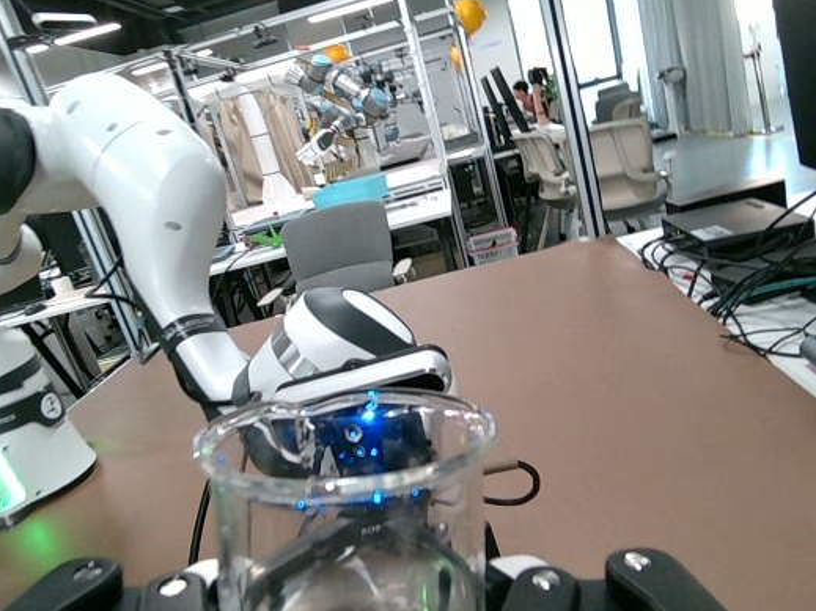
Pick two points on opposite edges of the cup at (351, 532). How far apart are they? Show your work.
True size ≈ 4.3 cm
Opposite edges: (219, 532), (483, 532)
Size in pixels = 483 − 219 = 264 px
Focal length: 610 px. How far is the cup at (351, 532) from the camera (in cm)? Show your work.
Depth = focal length × true size ÷ size in pixels = 610 × 4.3 ÷ 264 = 9.9 cm
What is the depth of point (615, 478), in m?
0.590
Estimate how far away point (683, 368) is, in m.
0.751
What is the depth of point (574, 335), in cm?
93.2
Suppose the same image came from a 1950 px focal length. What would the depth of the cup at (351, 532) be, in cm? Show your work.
Depth = focal length × true size ÷ size in pixels = 1950 × 4.3 ÷ 264 = 31.8 cm
